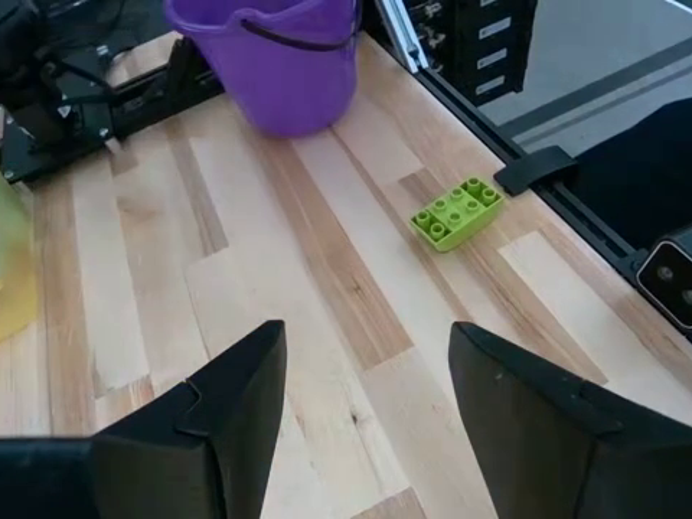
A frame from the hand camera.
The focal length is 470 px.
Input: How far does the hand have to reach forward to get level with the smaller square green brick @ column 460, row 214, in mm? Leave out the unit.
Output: 230
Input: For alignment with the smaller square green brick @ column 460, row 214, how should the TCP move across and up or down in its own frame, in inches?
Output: 3.2 to the right; 1.0 down
